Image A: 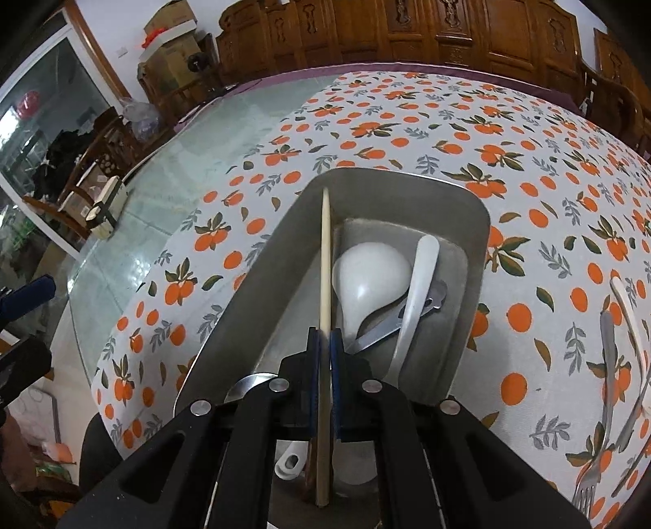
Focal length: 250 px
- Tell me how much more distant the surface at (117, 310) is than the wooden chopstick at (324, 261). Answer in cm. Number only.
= 10.9
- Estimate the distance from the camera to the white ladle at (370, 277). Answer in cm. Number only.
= 15.1
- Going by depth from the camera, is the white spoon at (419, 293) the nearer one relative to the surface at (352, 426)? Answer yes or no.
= no
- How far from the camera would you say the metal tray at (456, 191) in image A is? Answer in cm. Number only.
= 13.4
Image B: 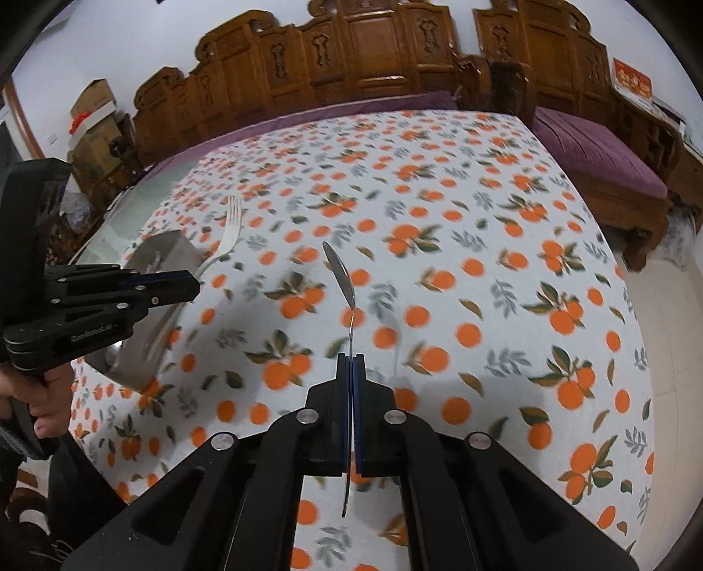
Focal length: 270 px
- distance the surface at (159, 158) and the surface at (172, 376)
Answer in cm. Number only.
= 195.4
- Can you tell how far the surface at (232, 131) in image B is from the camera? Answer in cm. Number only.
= 119.9
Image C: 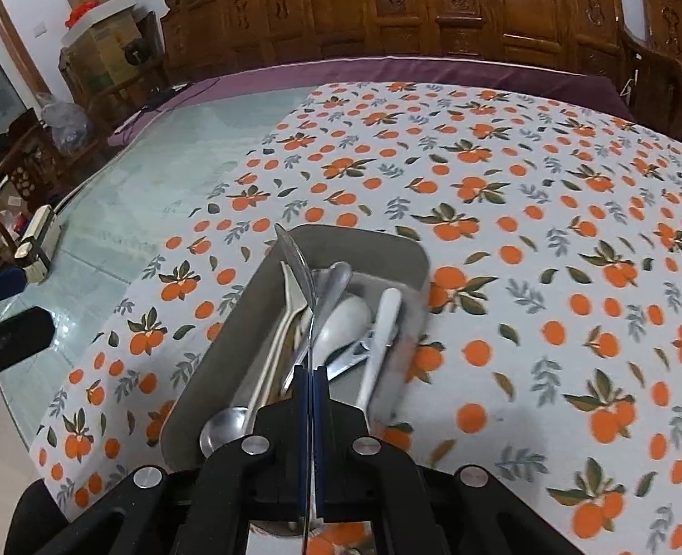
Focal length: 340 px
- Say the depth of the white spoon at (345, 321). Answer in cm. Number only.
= 24.5
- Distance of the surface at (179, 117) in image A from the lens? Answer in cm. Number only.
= 122.6
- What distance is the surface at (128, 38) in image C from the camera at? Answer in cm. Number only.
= 127.5
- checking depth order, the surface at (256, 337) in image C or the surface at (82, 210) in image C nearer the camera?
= surface at (256, 337) in image C
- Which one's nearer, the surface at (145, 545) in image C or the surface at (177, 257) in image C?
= surface at (145, 545) in image C
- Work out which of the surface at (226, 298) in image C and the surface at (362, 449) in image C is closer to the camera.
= surface at (362, 449) in image C
